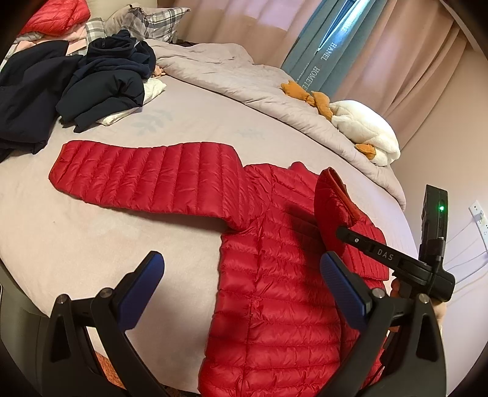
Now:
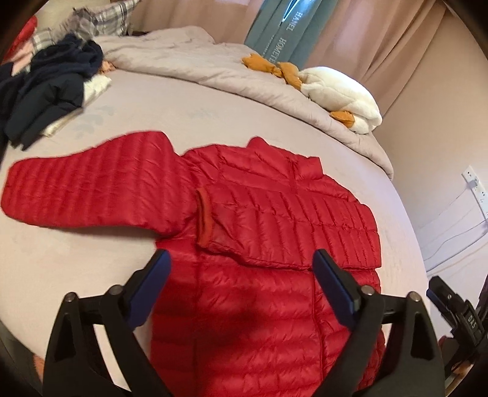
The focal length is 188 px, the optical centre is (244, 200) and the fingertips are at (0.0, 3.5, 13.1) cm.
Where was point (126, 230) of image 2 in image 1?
[201, 222]
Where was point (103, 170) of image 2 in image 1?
[182, 168]
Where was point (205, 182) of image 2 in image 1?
[262, 194]
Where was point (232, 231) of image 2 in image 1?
[283, 234]
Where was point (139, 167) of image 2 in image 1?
[221, 173]
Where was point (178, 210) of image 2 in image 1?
[247, 212]
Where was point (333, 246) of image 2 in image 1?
[354, 259]
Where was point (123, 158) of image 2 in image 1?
[203, 162]
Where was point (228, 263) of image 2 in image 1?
[281, 257]
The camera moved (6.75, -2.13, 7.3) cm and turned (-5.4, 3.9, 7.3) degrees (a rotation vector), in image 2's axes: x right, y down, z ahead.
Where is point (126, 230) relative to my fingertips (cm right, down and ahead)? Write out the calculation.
Match in image 1: (201, 222)
Lens distortion: too large to triangulate
Estimated depth ≈ 21.8 cm
Right of the camera ≈ -16.1 cm
Down from the camera ≈ 4.0 cm
From the fingertips = (right, down, depth) − fingertips = (-16.1, 4.0, 21.8) − (0.0, 3.5, 13.1) = (-16.1, 0.5, 8.7) cm
If I closed now, would that point be between the fingertips? no
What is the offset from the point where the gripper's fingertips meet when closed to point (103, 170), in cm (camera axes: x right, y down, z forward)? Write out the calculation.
Match in image 1: (182, 168)
Lens distortion: too large to triangulate
Estimated depth ≈ 19.3 cm
Right of the camera ≈ -18.6 cm
Down from the camera ≈ -4.0 cm
From the fingertips = (right, down, depth) − fingertips = (-18.6, -4.0, 19.3) − (0.0, 3.5, 13.1) = (-18.6, -7.5, 6.2) cm
If I closed now, would that point be between the fingertips? no
